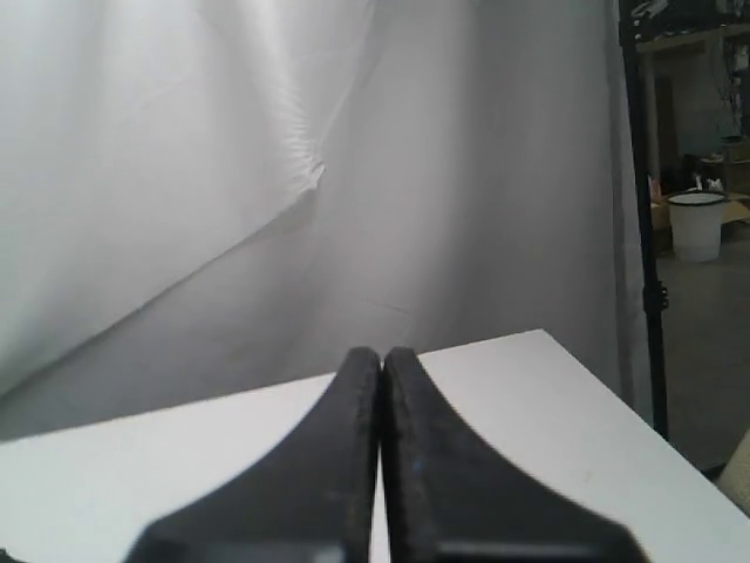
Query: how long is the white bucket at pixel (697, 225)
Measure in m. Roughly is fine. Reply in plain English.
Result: The longest side of the white bucket at pixel (697, 225) is approximately 0.32 m.
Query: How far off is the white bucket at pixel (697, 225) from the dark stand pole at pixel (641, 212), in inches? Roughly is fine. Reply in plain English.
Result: The actual distance between the dark stand pole at pixel (641, 212) and the white bucket at pixel (697, 225) is close to 73 in.
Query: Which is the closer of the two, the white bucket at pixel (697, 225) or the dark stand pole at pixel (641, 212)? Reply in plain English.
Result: In the depth comparison of the white bucket at pixel (697, 225) and the dark stand pole at pixel (641, 212), the closer one is the dark stand pole.
